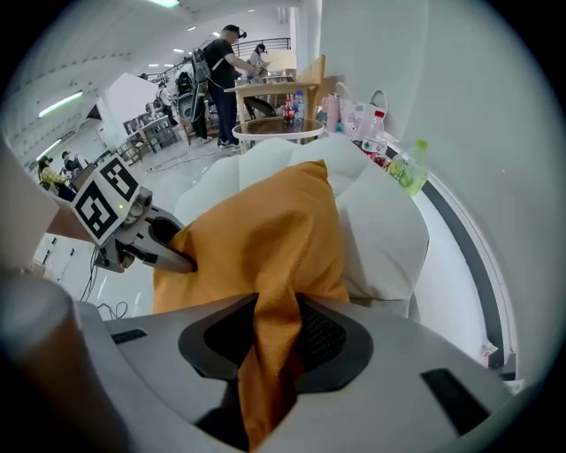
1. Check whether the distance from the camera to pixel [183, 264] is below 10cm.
no
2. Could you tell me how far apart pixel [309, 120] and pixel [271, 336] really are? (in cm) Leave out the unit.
112.7
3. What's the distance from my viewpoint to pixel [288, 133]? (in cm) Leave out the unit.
58.3
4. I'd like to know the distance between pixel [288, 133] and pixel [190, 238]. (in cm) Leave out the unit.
66.4
